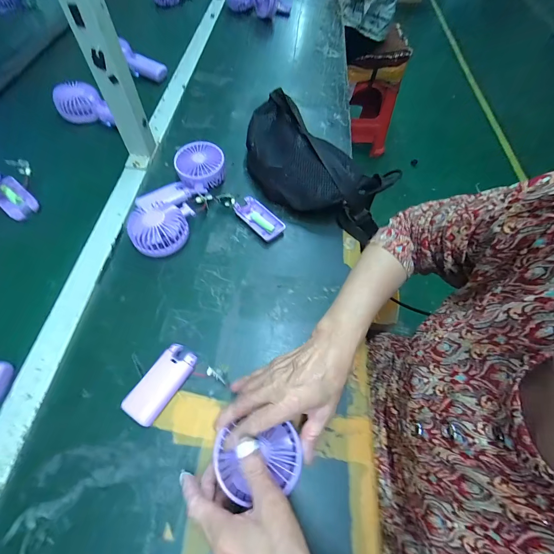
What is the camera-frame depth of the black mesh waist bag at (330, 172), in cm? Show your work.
Edge pixels: (246, 134), (377, 226)
Real span across the line of sight ≈ 28.6 cm
Span in the image = √((377 - 246)² + (226 - 134)²) = 160 px
Focal length ≈ 280 px
Distance = focal length · real span / span in the image = 280 · 28.6 / 160 = 50.0 cm
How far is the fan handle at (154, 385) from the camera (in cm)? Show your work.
Edge pixels: (185, 349), (131, 418)
Real span across the line of sight ≈ 10.9 cm
Span in the image = √((185 - 131)² + (418 - 349)²) = 88 px
Distance = focal length · real span / span in the image = 280 · 10.9 / 88 = 34.7 cm
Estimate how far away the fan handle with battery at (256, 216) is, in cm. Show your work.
Edge pixels: (236, 201), (276, 238)
Real span across the line of sight ≈ 9.3 cm
Span in the image = √((276 - 236)² + (238 - 201)²) = 54 px
Distance = focal length · real span / span in the image = 280 · 9.3 / 54 = 48.2 cm
